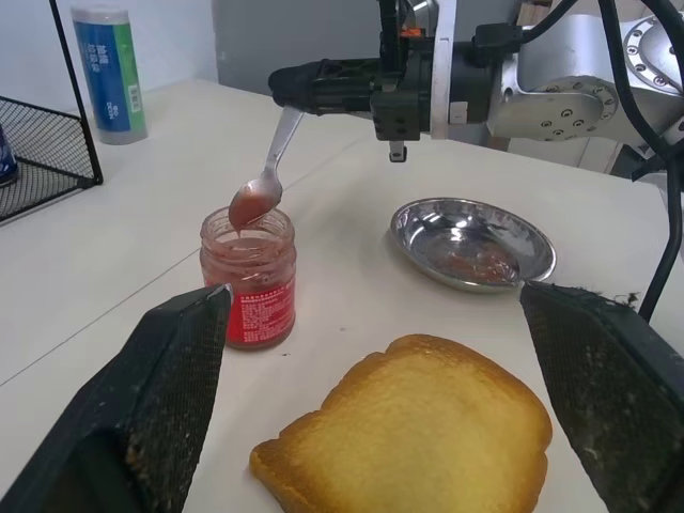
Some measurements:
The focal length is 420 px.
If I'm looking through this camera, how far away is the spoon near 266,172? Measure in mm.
254 millimeters

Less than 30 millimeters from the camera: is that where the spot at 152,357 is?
No

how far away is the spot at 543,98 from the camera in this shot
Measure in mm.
221 millimeters

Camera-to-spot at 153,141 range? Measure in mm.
528 millimeters

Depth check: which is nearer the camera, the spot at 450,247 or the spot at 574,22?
The spot at 574,22

